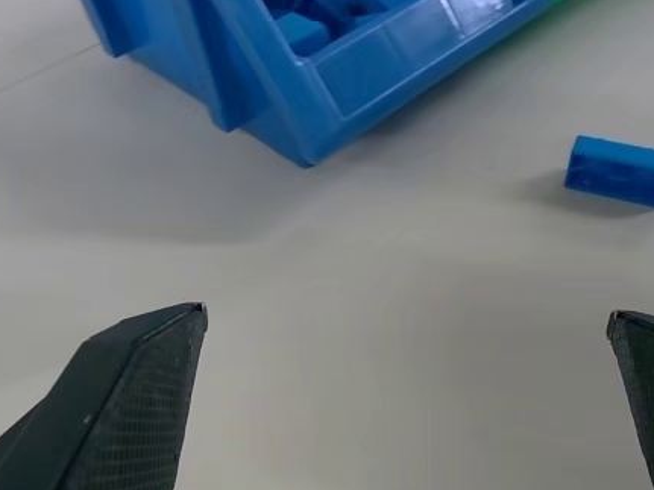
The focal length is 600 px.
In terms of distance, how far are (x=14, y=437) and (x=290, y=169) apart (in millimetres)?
182

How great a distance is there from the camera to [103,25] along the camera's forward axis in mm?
274

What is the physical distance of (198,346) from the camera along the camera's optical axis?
3.95 inches

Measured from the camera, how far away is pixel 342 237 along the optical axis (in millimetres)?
208

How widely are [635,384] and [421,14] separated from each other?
16.2cm

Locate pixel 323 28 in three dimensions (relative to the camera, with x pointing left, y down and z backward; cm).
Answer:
(0.1, -7.3, -20.8)

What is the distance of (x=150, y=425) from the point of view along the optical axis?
0.076 m

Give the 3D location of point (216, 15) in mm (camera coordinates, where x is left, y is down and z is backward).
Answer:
(36, -76, -207)

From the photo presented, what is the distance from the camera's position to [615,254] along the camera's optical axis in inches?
7.16

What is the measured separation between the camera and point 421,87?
0.706 feet

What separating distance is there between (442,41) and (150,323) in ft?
0.558

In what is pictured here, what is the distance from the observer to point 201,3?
8.06 inches

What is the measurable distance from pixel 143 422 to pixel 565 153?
0.190 meters

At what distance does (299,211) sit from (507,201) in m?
0.074

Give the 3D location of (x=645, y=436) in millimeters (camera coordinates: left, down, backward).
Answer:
(-49, 29, -87)

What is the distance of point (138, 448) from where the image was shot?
72mm

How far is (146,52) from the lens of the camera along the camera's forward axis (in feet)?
0.934
